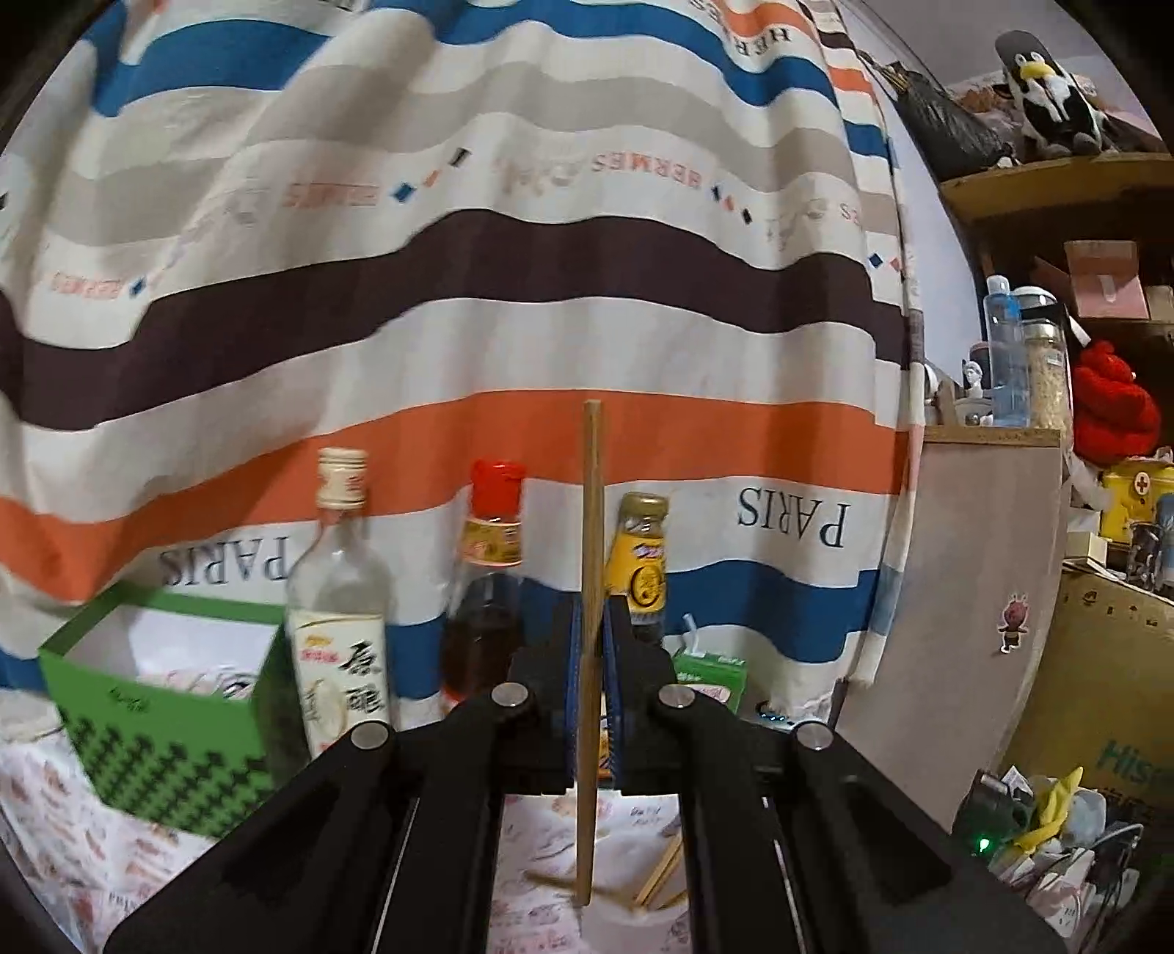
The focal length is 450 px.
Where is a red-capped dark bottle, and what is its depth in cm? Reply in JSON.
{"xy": [483, 627], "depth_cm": 28.1}
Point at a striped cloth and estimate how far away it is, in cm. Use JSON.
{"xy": [405, 230], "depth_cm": 27.0}
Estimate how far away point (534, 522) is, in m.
0.330
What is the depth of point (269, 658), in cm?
21.3
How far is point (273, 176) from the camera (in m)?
0.168
